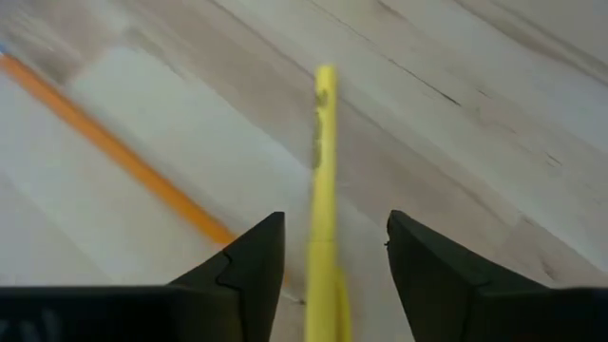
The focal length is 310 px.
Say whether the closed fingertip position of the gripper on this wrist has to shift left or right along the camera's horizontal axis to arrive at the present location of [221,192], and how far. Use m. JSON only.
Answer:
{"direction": "left", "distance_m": 0.046}

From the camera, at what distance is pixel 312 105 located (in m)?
0.142

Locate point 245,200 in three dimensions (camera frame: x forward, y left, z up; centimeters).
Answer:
(13.2, 2.5, -1.2)

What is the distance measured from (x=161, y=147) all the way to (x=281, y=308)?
8.6cm

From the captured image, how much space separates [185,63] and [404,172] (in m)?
0.114

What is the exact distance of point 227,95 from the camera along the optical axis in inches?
5.64

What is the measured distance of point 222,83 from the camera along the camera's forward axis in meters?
0.145

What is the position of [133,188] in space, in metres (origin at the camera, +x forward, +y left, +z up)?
(0.133, 0.075, -0.007)

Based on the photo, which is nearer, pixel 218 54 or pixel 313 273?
pixel 313 273

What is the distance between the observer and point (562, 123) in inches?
5.46

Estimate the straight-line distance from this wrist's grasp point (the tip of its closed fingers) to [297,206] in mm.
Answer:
26

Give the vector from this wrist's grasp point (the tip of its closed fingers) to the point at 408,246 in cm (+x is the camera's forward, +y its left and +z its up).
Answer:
(-2.3, -1.8, -0.2)

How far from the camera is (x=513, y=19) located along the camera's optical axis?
15.2cm

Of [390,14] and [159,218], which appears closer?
[159,218]

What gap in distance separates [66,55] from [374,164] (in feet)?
0.515

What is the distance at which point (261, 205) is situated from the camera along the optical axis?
0.131 m

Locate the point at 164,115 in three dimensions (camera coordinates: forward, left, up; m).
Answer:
(0.141, 0.065, 0.026)

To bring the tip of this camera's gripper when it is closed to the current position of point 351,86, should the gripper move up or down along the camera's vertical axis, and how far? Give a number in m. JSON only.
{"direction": "up", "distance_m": 0.059}

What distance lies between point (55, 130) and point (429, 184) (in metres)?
0.170

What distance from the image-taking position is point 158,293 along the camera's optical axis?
34 mm

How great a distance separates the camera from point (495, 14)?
0.153 metres

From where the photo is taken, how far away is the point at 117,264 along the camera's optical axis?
12.6 cm

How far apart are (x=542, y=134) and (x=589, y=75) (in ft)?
0.132

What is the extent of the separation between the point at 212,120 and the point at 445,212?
0.361 feet
